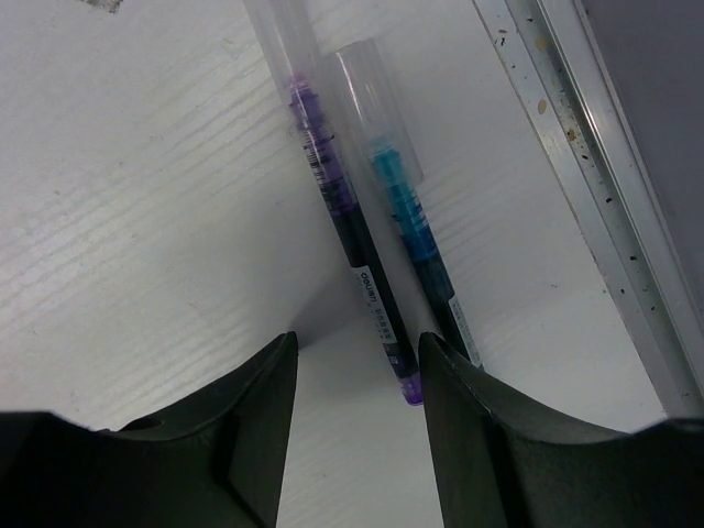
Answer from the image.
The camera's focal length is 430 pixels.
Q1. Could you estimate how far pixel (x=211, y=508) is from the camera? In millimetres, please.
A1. That's 65 millimetres.

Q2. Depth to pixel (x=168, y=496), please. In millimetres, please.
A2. About 54 millimetres.

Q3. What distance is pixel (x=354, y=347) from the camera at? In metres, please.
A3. The camera is 0.156 metres from pixel (x=354, y=347).

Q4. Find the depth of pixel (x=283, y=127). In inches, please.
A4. About 5.1 inches from the camera.

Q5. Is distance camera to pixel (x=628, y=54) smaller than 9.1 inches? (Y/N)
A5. Y

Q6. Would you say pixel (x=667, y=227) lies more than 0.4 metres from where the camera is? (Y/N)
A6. N

